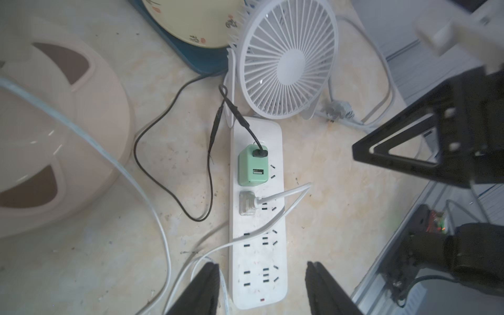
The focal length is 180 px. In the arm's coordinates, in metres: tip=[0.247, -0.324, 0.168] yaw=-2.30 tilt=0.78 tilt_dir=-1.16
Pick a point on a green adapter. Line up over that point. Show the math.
Green adapter: at (252, 165)
Spot straight below the gripper: (211, 227)
Gap right in the picture ≈ 0.030 m
Gap up in the picture ≈ 0.064 m
Picture right, in the arm's axes = (cos(yaw), sin(yaw)) = (cos(-2.30), sin(-2.30)) = (-0.666, -0.746)
Picture up, in the arm's axes = (-sin(yaw), cos(yaw)) = (0.746, -0.666)
Move = gap right * picture right + gap up * picture up = 0.030 * (-0.666, -0.746) + 0.064 * (0.746, -0.666) = (0.028, -0.065) m
Goal = tip + move = (0.247, -0.324) + (0.028, -0.065) = (0.275, -0.389) m
Distance to move = sqrt(0.028^2 + (-0.065)^2) = 0.071 m
Lined up before moving (within 0.02 m)? 0.071 >= 0.02, so no
